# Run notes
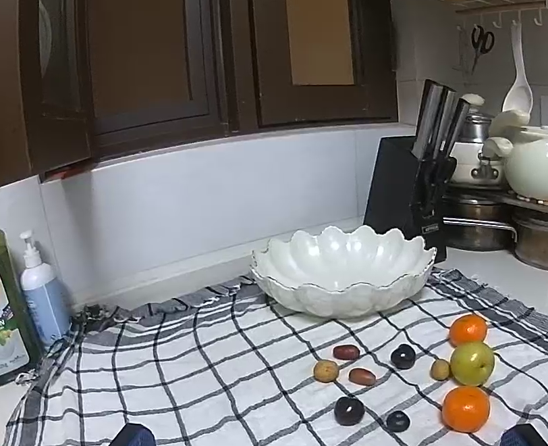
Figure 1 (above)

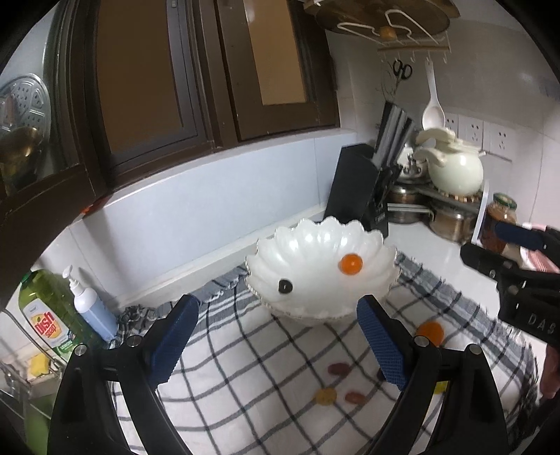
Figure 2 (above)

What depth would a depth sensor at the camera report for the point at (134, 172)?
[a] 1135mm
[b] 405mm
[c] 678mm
[b]
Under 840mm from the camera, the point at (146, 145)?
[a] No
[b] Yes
[b]
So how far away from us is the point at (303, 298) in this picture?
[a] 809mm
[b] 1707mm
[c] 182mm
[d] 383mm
[d]
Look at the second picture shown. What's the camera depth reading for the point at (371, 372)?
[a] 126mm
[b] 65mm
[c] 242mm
[c]
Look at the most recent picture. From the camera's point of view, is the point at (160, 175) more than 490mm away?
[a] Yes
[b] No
[b]
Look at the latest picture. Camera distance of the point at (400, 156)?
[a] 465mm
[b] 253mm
[a]
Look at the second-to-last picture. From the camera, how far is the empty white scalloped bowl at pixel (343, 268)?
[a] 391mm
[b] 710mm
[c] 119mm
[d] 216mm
[b]
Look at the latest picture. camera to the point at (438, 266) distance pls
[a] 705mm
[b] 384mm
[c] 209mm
[b]
